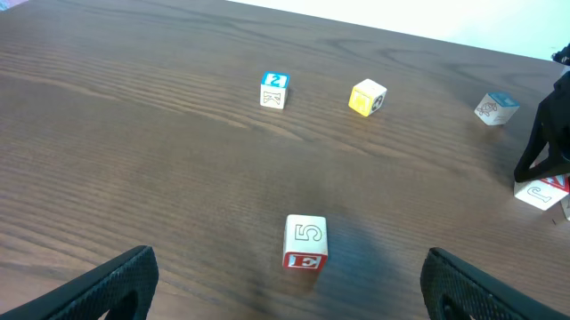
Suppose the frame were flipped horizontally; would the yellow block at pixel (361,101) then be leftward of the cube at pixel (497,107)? no
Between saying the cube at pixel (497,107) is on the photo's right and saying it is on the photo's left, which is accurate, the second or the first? the first
